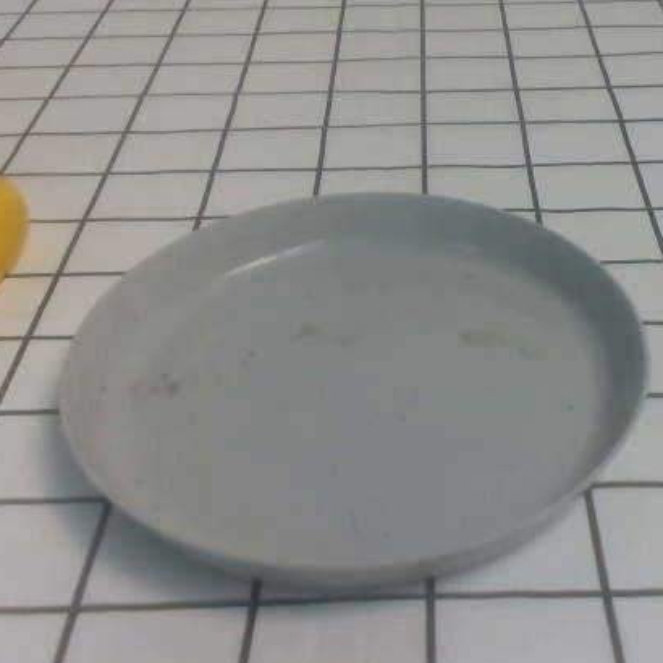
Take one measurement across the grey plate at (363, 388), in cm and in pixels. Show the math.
Physical size ~ 18.7 cm
Edges: (60, 390), (644, 390)
Size in the image = 644 - 60 = 584 px
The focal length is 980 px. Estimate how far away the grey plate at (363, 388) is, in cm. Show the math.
Depth = focal length * physical size / size in the image = 980 * 18.7 / 584 = 31.4 cm
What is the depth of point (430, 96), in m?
0.51
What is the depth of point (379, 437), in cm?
32.1
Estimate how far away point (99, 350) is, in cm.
33.6
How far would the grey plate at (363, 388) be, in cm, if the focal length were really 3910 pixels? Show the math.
Depth = focal length * physical size / size in the image = 3910 * 18.7 / 584 = 125.2 cm
